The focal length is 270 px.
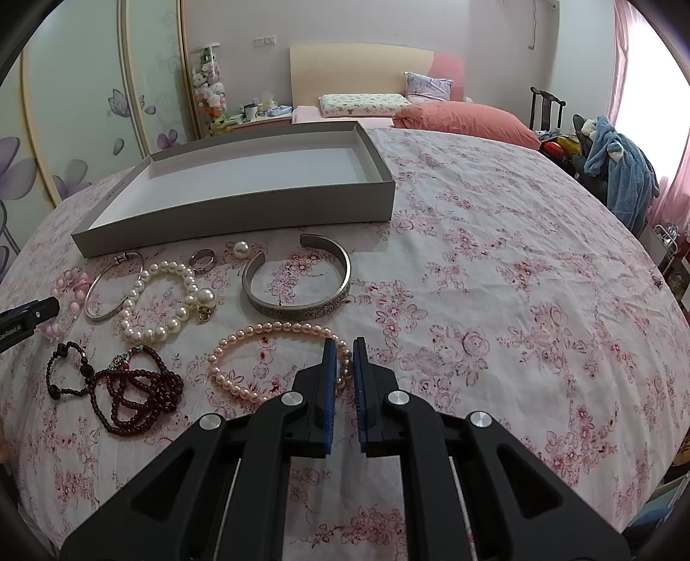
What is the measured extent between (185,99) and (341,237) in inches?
92.54

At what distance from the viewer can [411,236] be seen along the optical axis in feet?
0.635

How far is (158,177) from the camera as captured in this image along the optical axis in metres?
0.303

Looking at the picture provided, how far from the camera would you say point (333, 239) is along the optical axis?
0.192 metres

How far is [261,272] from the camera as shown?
16.9 centimetres

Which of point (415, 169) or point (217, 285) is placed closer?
point (217, 285)

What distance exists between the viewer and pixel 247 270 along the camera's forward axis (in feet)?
0.522

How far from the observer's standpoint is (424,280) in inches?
6.44

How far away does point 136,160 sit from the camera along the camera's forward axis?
1.084m

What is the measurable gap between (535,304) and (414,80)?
7.420ft

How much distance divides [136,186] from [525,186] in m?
0.534

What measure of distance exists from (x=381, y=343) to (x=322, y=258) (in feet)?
0.239

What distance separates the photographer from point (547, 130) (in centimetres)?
162.6

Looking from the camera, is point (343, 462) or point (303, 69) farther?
point (303, 69)

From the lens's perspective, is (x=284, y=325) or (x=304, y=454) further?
(x=284, y=325)

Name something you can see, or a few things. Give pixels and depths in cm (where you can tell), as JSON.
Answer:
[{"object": "dark red bead strand", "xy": [138, 397]}, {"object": "wide engraved silver cuff", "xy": [302, 285], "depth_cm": 16.1}, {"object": "thin silver bangle", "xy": [112, 287]}, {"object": "small pink pearl bracelet", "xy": [276, 327]}, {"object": "small black bead bracelet", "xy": [64, 371]}, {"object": "ring", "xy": [202, 260]}]

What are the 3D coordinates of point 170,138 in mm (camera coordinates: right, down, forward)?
(-1252, -1025, 1416)

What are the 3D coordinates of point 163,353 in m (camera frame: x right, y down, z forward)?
(-0.106, 0.043, 0.125)
